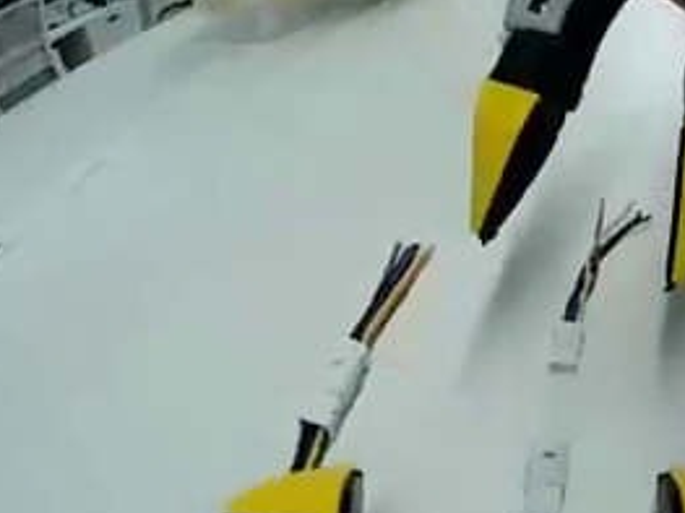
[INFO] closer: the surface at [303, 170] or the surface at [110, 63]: the surface at [303, 170]
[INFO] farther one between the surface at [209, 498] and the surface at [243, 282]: the surface at [243, 282]
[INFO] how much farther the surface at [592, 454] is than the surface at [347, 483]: 2.4 centimetres
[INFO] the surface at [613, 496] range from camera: 12.2 centimetres
